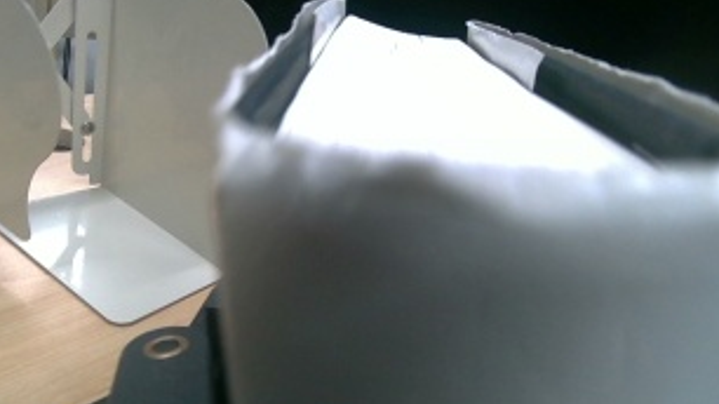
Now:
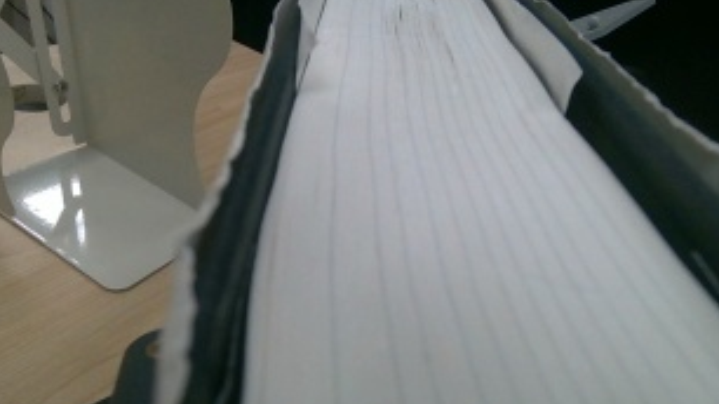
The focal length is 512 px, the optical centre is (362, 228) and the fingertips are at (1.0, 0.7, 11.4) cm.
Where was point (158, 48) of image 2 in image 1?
[191, 99]
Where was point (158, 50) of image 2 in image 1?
[191, 101]
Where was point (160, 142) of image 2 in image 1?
[177, 187]
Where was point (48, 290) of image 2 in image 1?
[50, 316]
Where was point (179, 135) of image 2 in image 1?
[196, 185]
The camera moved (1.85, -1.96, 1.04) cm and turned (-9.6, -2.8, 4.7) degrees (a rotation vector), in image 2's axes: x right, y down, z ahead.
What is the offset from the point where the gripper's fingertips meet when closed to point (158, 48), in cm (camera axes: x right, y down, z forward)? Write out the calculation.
Same point in image 1: (191, 99)
Lens distortion: small
Corrected for the turn = (191, 99) rotated by (9.6, 2.8, -4.7) degrees = (196, 20)
Parallax in x = 196 - 158 = 38 px
Pixels from centre = 196 - 362 = -166 px
Depth = (focal length × move right - pixels from centre × move ahead) / parallax = (512 × 1.85 - (-166) × 1.04) / 38 = (947.2 - (-172.64)) / 38 = 1119.84 / 38 = 29.5 cm
Right of the camera = (x - centre x) × depth / focal length = (158 - 362) × 29.5 / 512 = -11.8 cm
Down from the camera = (y - centre y) × depth / focal length = (48 - 228) × 29.5 / 512 = -10.4 cm
From the fingertips = (right, down, depth) - fingertips = (-11.8, -10.4, 29.5) - (1.0, 0.7, 11.4) = (-12.8, -11.1, 18.1) cm
Between the fingers? no
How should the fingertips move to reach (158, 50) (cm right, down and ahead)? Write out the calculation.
Same point in image 1: (191, 101)
Lens distortion: small
Corrected for the turn = (191, 101) rotated by (9.6, 2.8, -4.7) degrees = (196, 22)
Parallax in x = 196 - 158 = 38 px
Pixels from centre = 196 - 362 = -166 px
Depth = (focal length × move right - pixels from centre × move ahead) / parallax = (512 × 1.85 - (-166) × 1.04) / 38 = (947.2 - (-172.64)) / 38 = 1119.84 / 38 = 29.5 cm
Right of the camera = (x - centre x) × depth / focal length = (158 - 362) × 29.5 / 512 = -11.8 cm
Down from the camera = (y - centre y) × depth / focal length = (50 - 228) × 29.5 / 512 = -10.3 cm
From the fingertips = (right, down, depth) - fingertips = (-11.8, -10.3, 29.5) - (1.0, 0.7, 11.4) = (-12.8, -11.0, 18.1) cm
Between the fingers? no
